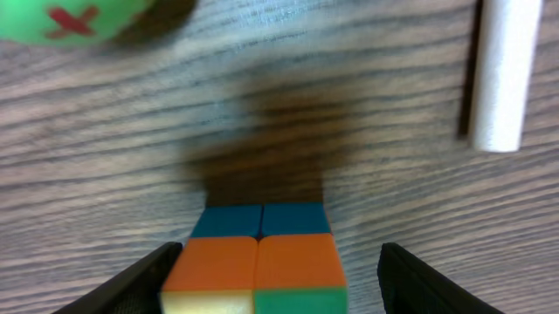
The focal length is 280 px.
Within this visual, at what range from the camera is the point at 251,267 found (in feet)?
0.249

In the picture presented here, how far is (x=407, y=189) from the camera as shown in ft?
0.389

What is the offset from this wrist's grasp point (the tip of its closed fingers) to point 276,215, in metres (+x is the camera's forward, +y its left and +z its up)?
(0.012, 0.000, 0.013)

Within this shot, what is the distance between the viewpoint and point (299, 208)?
113 mm

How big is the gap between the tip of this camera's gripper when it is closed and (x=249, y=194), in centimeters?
3.3

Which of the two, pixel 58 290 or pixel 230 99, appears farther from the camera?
pixel 58 290

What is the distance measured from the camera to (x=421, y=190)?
0.119 metres

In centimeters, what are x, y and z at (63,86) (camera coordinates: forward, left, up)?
(10.7, 8.2, 2.6)

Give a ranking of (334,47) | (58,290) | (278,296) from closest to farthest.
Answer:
(278,296)
(334,47)
(58,290)

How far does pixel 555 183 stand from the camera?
4.63 inches

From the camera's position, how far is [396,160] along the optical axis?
0.115m

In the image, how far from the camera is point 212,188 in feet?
0.391

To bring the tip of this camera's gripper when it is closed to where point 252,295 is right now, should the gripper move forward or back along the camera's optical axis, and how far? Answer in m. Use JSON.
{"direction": "back", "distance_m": 0.027}

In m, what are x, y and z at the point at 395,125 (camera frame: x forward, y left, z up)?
(0.111, -0.046, 0.012)

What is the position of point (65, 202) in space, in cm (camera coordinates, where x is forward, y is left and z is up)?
(12.1, 9.1, -2.0)

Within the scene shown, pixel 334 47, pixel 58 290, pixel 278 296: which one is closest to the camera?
pixel 278 296

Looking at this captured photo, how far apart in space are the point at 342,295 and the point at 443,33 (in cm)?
9.5

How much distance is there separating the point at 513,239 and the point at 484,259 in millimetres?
15

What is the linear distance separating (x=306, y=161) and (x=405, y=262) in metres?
0.053

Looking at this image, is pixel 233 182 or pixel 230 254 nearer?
pixel 230 254

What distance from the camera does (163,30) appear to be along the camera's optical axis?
4.00 inches

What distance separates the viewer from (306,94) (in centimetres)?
10.8

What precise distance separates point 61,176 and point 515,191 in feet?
0.628

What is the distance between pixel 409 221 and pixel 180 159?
0.101m

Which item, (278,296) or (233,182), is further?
(233,182)

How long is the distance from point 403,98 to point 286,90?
4.4 centimetres

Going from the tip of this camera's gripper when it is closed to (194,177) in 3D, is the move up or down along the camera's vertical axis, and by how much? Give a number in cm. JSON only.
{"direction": "up", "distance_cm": 2.6}
